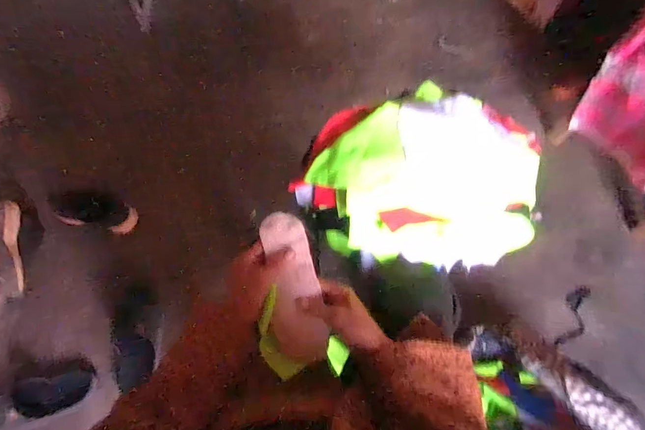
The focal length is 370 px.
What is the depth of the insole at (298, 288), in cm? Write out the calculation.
Endpoints: (279, 212), (306, 365)
Actual size: about 20.7 cm
Size in pixels = sqrt((306 - 279)^2 + (365 - 212)^2) = 155 px
Distance = focal length * actual size / size in pixels = 370 * 20.7 / 155 = 49.4 cm
